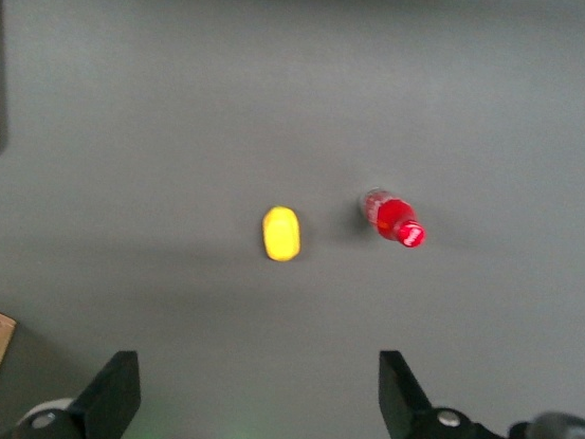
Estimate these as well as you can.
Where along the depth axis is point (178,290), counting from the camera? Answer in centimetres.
About 62.8 cm.
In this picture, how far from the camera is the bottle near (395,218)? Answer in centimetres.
Maybe 46.0 cm.
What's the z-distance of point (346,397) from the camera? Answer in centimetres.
Estimated at 67.3 cm.
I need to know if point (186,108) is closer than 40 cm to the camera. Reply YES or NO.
NO
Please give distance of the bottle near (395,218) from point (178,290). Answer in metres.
~0.355 m
